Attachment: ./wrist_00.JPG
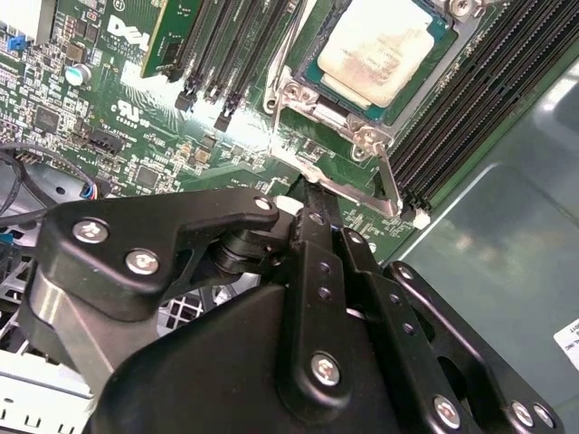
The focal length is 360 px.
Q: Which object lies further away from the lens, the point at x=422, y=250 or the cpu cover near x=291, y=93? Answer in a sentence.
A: I'd go with the point at x=422, y=250.
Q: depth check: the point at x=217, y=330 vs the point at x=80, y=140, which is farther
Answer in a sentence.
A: The more distant is the point at x=80, y=140.
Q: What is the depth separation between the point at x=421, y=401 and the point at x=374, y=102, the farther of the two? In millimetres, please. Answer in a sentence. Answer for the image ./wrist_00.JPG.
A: Depth difference is 113 mm.
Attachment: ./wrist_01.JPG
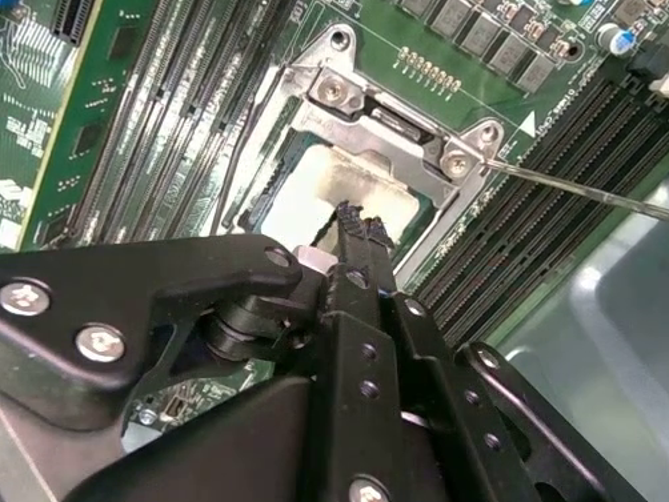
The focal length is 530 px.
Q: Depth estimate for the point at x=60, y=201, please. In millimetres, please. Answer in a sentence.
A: The point at x=60, y=201 sits about 158 mm away.
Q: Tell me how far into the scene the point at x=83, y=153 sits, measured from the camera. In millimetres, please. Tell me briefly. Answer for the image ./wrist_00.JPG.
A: Approximately 202 mm.
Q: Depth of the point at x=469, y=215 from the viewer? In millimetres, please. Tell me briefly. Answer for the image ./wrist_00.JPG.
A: Somewhere near 199 mm.
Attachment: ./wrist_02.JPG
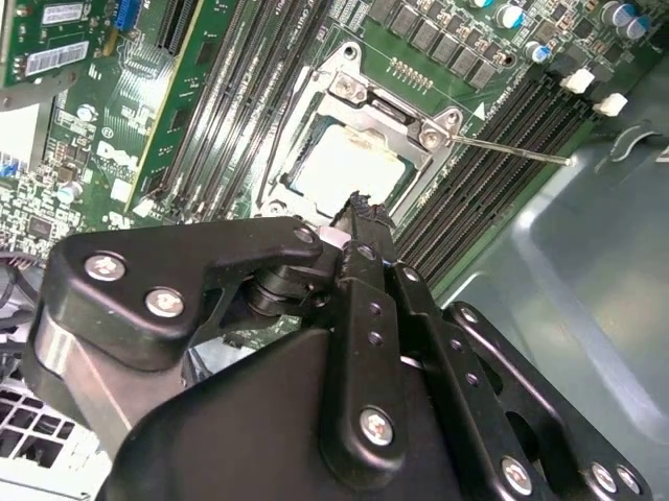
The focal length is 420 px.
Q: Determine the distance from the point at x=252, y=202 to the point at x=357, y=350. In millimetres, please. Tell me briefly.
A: Roughly 154 mm in a straight line.
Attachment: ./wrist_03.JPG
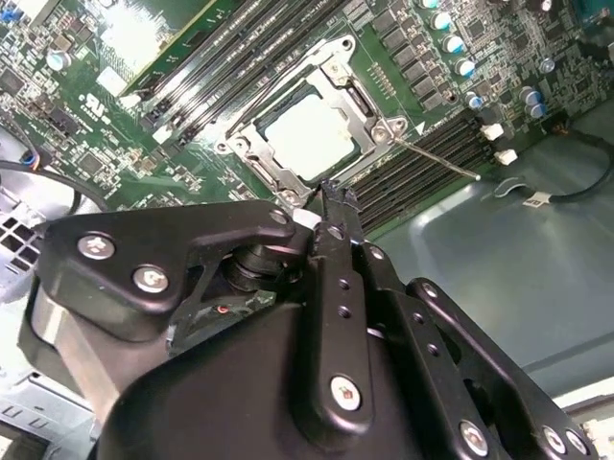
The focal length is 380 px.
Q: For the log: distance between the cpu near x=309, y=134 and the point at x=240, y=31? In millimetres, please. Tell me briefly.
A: Close to 66 mm.
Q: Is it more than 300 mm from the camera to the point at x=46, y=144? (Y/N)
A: N.
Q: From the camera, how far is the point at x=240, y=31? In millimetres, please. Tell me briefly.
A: 197 mm or so.
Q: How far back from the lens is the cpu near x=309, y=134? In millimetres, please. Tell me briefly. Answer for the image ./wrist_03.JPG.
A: Close to 223 mm.
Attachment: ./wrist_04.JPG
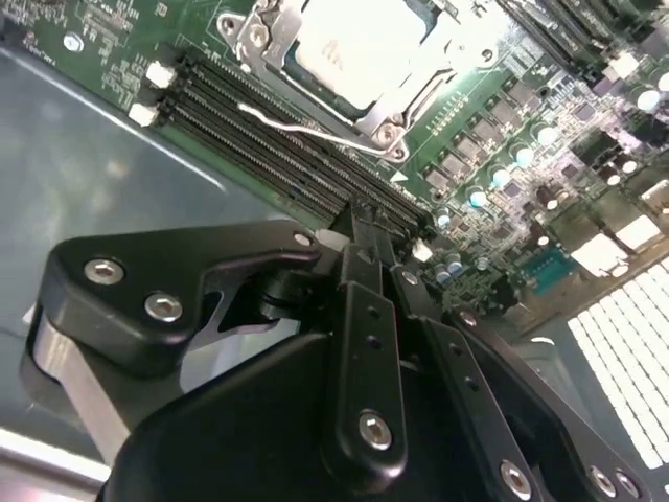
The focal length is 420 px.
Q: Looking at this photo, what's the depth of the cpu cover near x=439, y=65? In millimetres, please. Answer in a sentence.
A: It's about 173 mm away.
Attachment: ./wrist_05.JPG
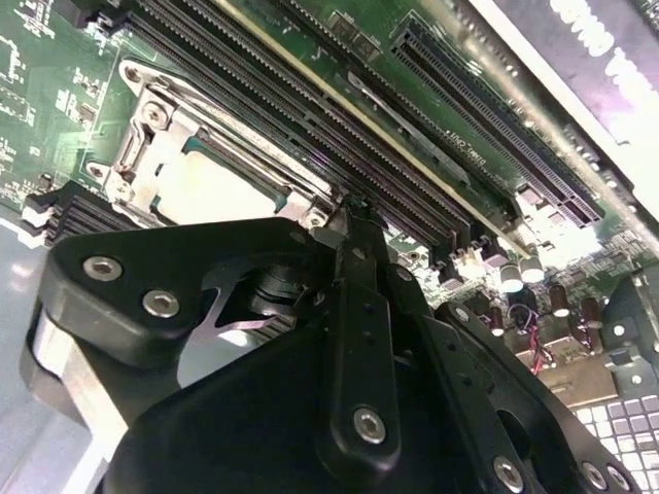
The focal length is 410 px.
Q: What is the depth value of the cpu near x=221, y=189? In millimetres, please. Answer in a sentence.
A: Its depth is about 157 mm.
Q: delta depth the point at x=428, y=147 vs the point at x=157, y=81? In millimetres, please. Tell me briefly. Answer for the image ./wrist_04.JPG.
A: 29 mm more distance.
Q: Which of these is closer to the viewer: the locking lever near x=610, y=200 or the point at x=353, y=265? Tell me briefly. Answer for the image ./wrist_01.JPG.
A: The point at x=353, y=265, by the look of it.
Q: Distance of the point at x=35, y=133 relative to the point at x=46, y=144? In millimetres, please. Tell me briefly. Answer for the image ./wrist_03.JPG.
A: ~8 mm
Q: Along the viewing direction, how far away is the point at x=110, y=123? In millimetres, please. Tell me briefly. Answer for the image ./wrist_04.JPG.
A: About 190 mm.
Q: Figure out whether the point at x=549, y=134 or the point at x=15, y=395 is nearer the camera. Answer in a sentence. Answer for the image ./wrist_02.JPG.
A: That's the point at x=549, y=134.
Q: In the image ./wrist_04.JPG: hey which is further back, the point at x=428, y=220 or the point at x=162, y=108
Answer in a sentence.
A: The point at x=428, y=220 is further.
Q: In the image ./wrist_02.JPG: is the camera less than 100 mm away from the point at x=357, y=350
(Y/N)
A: Y.
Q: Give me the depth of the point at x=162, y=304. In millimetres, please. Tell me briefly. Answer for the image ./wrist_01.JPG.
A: Depth: 84 mm.
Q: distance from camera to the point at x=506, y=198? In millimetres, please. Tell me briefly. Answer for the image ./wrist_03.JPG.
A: 227 mm or so.
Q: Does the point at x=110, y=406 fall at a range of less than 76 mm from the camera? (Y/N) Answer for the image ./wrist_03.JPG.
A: Y.
